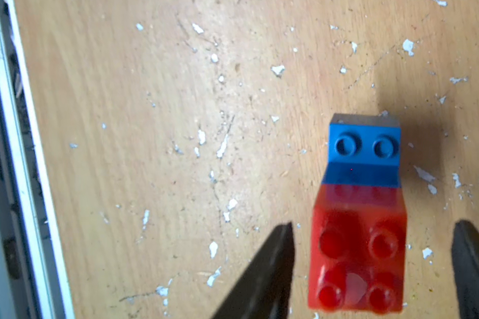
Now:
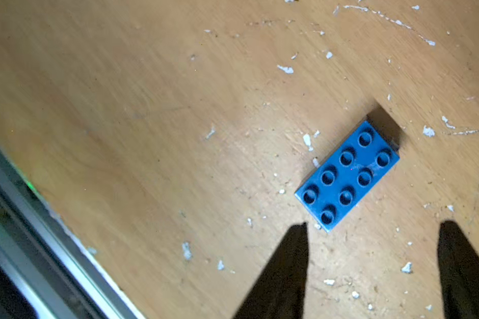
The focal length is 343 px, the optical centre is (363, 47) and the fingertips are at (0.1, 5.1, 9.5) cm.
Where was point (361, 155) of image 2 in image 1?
out of view
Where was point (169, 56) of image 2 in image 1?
out of view
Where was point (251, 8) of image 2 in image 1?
out of view
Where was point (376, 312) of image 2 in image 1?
[223, 87]
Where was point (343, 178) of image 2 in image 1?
out of view
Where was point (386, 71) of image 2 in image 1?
out of view
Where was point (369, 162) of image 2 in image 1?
out of view
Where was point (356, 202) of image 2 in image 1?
out of view
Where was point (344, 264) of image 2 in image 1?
[221, 23]
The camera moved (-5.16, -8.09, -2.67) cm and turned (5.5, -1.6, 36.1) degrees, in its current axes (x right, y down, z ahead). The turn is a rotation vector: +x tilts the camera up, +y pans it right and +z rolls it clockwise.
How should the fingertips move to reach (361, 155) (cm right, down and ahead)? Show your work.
Same point in image 1: out of view, so can't triangulate
Depth ≈ 21.4 cm
Right of the camera ≈ -0.2 cm
Down from the camera ≈ 6.3 cm
Offset = (right, down, depth) − fingertips = (-0.2, 6.3, 21.4) − (0.1, 5.1, 9.5) = (-0.3, 1.2, 11.9) cm
Would closing now pinch that exact spot? no
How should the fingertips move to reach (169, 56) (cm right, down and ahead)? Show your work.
Same point in image 1: out of view, so can't triangulate
Depth ≈ 23.9 cm
Right of the camera = (x − centre x) × depth / focal length = (169 − 363) × 23.9 / 343 = -13.5 cm
Down from the camera = (y − centre y) × depth / focal length = (56 − 47) × 23.9 / 343 = 0.6 cm
Offset = (right, down, depth) − fingertips = (-13.5, 0.6, 23.9) − (0.1, 5.1, 9.5) = (-13.6, -4.5, 14.4) cm
Would closing now pinch that exact spot? no
